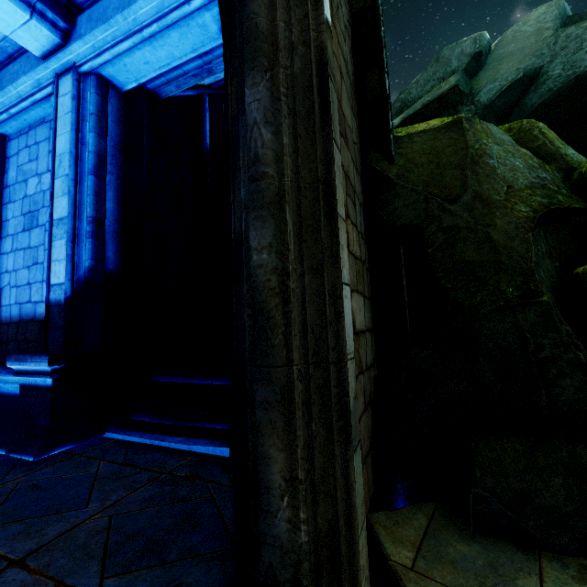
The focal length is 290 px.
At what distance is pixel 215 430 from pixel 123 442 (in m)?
1.29

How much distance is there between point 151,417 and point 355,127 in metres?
4.64

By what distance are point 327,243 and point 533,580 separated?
6.68 ft

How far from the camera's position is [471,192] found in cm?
282

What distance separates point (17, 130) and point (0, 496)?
21.8ft

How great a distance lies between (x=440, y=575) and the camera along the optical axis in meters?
1.59

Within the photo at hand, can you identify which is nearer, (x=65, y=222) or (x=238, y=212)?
(x=238, y=212)

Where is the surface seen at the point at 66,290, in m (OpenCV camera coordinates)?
(-3.24, -0.05, 4.18)

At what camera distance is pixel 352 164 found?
2832 mm

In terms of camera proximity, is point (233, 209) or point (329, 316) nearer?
point (329, 316)

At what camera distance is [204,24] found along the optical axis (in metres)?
3.98

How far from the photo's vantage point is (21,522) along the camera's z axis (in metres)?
2.29

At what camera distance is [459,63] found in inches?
452

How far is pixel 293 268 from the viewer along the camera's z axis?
1475mm

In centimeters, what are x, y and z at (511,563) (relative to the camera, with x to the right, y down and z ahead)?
(120, 149, 162)

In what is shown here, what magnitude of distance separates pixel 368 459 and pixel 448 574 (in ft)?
2.71

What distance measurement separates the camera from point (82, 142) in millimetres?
4520

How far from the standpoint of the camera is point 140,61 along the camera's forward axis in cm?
449

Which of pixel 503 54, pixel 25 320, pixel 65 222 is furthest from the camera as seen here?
pixel 503 54

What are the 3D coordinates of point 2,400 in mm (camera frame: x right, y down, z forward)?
(-4938, 1812, 4977)

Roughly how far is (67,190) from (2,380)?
3.35 m

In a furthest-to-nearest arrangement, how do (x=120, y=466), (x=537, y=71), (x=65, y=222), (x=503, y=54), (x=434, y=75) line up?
1. (x=434, y=75)
2. (x=503, y=54)
3. (x=537, y=71)
4. (x=65, y=222)
5. (x=120, y=466)
